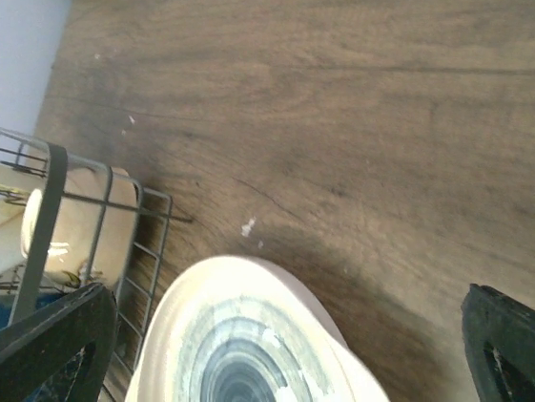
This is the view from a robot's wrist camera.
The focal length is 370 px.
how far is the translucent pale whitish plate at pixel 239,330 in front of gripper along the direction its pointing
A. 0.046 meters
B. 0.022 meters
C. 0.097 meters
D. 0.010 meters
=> C
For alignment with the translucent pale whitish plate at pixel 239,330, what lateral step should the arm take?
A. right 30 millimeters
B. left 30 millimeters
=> B
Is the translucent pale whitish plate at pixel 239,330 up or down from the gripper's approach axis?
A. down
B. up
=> A
